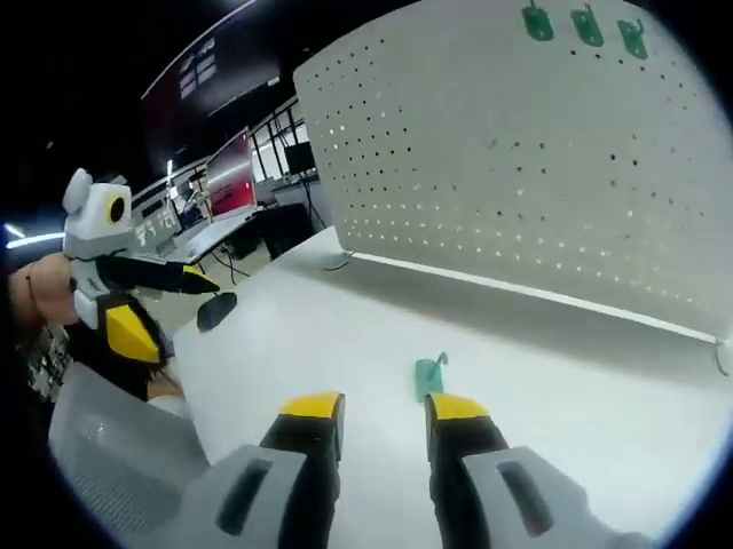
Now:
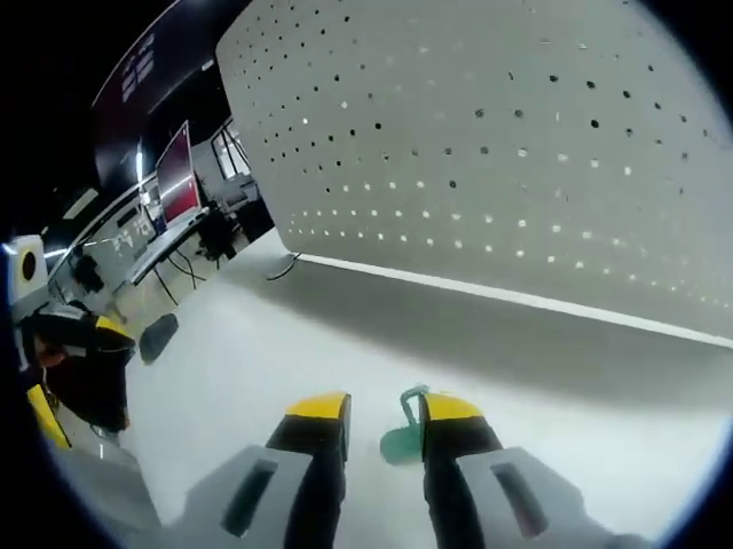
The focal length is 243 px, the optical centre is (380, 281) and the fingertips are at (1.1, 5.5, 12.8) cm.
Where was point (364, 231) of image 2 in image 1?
[412, 237]
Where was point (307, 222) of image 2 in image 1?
[366, 228]
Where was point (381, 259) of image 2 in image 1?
[423, 258]
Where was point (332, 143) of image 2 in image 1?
[395, 173]
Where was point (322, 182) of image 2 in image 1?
[382, 199]
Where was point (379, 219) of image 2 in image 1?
[425, 229]
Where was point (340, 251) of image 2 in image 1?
[388, 251]
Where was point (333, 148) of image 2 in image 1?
[395, 176]
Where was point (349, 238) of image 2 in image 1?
[399, 242]
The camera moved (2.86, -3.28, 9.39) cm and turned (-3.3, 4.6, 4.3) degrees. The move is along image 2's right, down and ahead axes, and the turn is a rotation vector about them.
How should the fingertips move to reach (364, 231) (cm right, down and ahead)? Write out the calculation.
In image 1: (412, 237)
Lens distortion: small
Without the rotation = (412, 237) rotated by (3.3, -4.6, -4.3) degrees = (389, 221)
Parallax in x = 389 - 364 = 25 px
Pixels from centre = 389 - 380 = 9 px
Depth = (focal length · move right - pixels from centre · move ahead) / parallax = (243 · 2.86 - 9 · 9.39) / 25 = (694.98 - 84.51) / 25 = 610.47 / 25 = 24.4 cm
Right of the camera = (x - centre x) · depth / focal length = (364 - 380) · 24.4 / 243 = -1.6 cm
Down from the camera = (y - centre y) · depth / focal length = (231 - 281) · 24.4 / 243 = -5.0 cm
Offset = (right, down, depth) - fingertips = (-1.6, -5.0, 24.4) - (1.1, 5.5, 12.8) = (-2.7, -10.5, 11.6) cm
Between the fingers? no
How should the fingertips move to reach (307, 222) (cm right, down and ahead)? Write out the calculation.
In image 1: (366, 228)
Lens distortion: too large to triangulate
Depth by eye ≈ 27.9 cm
Right of the camera ≈ -8.9 cm
Down from the camera ≈ -7.1 cm
Offset = (right, down, depth) - fingertips = (-8.9, -7.1, 27.9) - (1.1, 5.5, 12.8) = (-10.0, -12.6, 15.1) cm
Between the fingers? no
